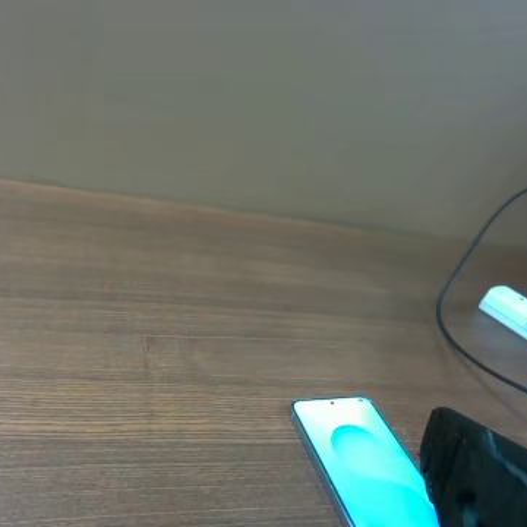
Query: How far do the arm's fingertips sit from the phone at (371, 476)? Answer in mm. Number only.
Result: 256
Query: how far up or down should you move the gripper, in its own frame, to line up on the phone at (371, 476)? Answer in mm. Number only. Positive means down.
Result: 182
